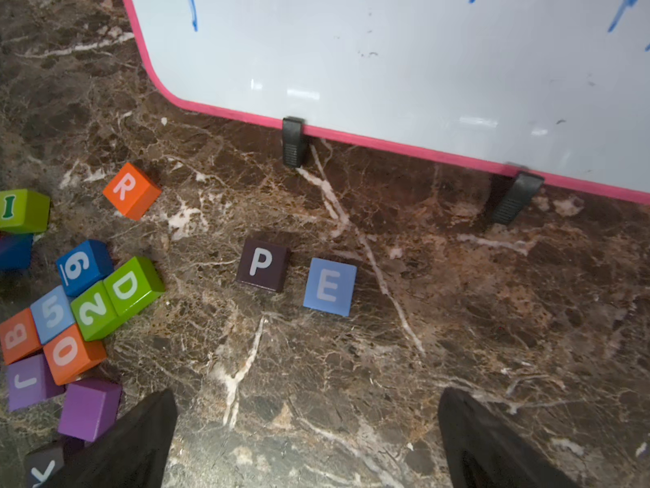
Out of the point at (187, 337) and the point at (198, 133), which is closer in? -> point at (187, 337)
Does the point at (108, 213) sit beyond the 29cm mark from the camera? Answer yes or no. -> no
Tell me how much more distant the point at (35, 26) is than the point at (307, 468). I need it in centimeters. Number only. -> 8
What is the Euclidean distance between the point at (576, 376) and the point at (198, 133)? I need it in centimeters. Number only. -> 30
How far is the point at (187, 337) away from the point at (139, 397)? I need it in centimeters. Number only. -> 5
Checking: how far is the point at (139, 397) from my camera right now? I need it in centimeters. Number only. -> 18
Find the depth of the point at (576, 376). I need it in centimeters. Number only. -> 17
